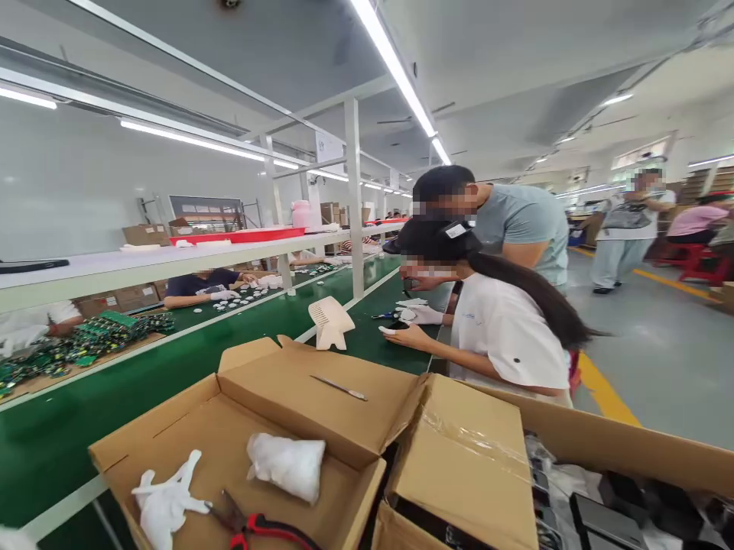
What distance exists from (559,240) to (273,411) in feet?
4.153

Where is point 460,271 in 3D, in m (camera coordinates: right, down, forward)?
(0.244, -0.013, 0.807)

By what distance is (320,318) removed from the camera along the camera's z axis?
2.350 ft

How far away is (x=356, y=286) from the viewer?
126.6cm

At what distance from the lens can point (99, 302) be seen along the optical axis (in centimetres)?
222.0

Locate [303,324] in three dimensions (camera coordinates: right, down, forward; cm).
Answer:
(-37.6, 39.4, 142.6)

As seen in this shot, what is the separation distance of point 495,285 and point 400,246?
30.5cm

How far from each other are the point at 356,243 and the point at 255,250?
64.1 cm

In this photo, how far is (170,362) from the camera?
0.859m

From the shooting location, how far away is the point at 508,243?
109.0 cm

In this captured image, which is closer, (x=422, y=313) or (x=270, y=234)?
(x=270, y=234)

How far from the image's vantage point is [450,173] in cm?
96.2

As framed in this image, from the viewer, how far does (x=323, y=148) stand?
1203mm

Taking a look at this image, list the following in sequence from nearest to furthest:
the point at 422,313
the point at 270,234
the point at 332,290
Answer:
the point at 270,234
the point at 422,313
the point at 332,290

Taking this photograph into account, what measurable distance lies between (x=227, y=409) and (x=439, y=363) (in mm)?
796

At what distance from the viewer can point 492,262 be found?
708mm

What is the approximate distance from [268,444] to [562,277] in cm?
133.8

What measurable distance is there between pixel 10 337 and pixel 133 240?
277.4 centimetres

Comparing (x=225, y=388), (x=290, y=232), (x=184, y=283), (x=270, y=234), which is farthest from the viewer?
(x=184, y=283)

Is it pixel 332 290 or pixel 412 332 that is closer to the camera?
pixel 412 332

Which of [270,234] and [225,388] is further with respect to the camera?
[270,234]

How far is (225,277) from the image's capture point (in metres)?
1.463

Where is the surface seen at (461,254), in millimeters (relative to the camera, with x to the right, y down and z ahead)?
(244, -77, 802)
